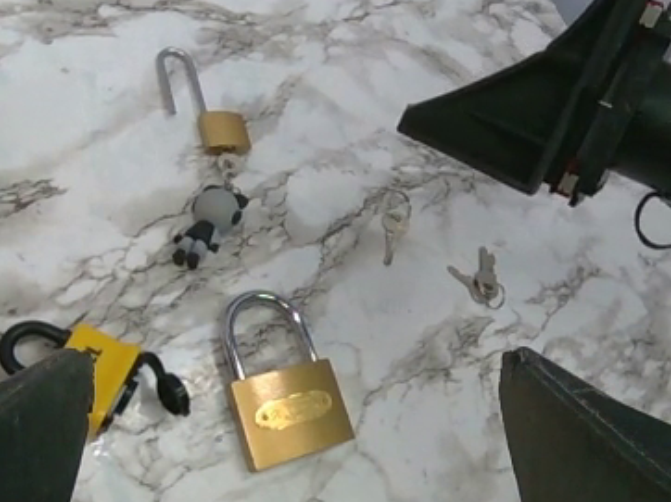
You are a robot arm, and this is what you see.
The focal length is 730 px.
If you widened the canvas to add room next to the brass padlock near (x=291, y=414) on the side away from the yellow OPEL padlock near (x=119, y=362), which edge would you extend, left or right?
Right
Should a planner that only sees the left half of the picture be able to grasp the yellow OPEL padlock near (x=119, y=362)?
Yes
